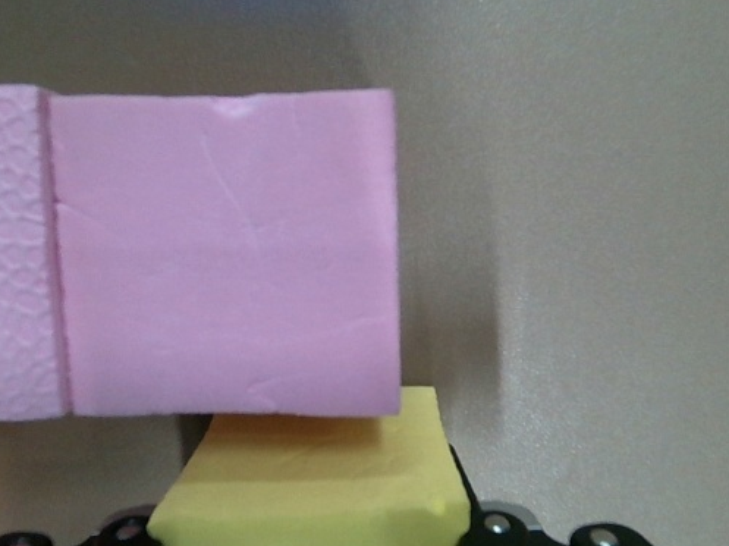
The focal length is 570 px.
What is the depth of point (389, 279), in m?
0.103
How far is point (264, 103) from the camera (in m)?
0.101
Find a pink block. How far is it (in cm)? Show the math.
Position in the image: (231, 248)
Edge pixels: (62, 259), (395, 252)
Size in the image = sqrt((395 - 62)^2 + (259 - 252)^2) = 333 px
Physical size: about 6.0 cm
Depth = focal length * physical size / size in the image = 570 * 6.0 / 333 = 10.3 cm
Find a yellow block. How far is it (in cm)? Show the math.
Position in the image: (295, 512)
Edge pixels: (154, 536), (462, 490)
Size in the image = sqrt((462 - 154)^2 + (536 - 490)^2) = 311 px
Physical size: about 5.9 cm
Depth = focal length * physical size / size in the image = 570 * 5.9 / 311 = 10.8 cm
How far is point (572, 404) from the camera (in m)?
0.166
